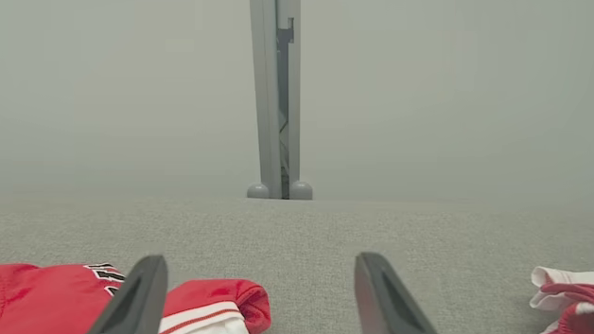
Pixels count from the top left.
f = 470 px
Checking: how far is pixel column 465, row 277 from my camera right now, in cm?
36.4 centimeters
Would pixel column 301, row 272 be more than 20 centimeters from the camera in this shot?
yes
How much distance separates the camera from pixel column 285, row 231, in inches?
16.8 inches
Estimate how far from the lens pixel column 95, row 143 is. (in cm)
79.1 centimeters
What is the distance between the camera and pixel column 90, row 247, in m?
0.395 meters
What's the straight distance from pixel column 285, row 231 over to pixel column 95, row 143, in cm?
50.7 centimeters
